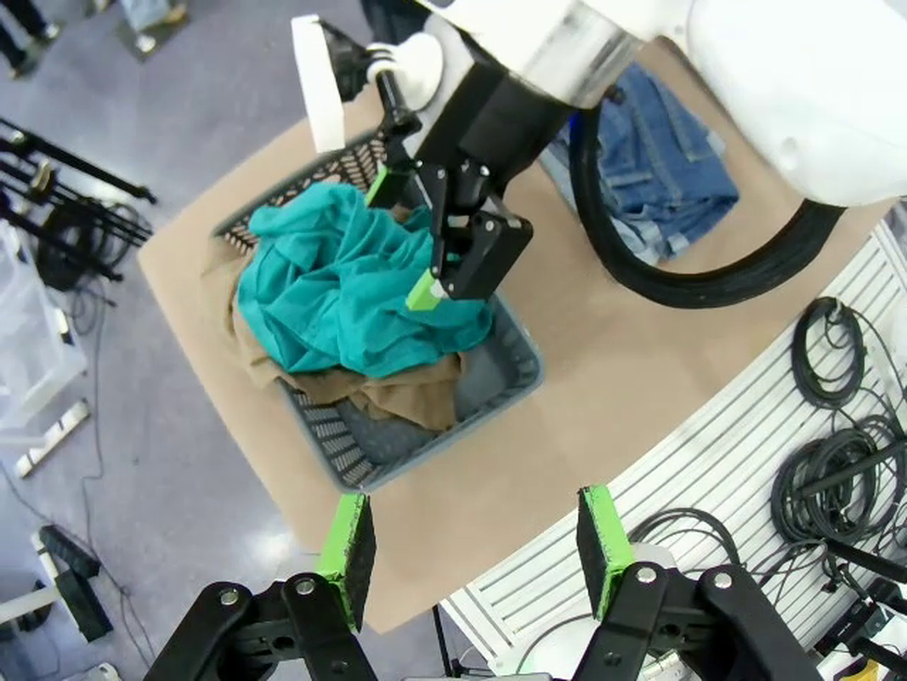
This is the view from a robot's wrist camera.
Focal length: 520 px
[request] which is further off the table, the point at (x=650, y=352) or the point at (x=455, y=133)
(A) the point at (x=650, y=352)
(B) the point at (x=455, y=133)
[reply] (B)
